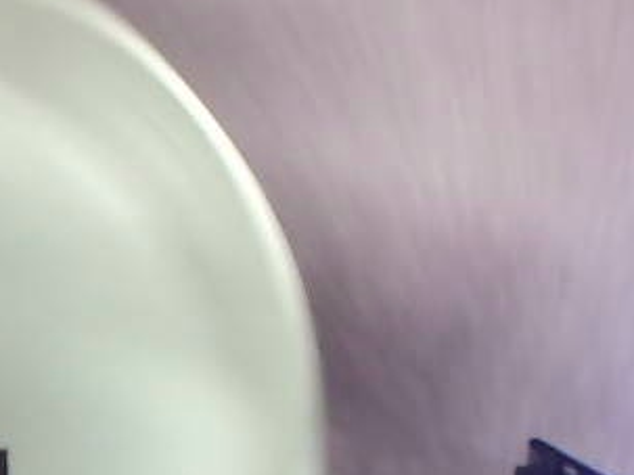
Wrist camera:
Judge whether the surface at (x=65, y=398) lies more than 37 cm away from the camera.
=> no
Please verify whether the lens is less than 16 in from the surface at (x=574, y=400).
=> yes
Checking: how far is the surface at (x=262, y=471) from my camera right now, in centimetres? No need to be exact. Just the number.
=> 20
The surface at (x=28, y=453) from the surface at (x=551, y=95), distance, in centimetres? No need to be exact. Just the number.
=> 14
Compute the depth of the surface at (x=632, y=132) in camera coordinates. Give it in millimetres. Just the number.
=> 202
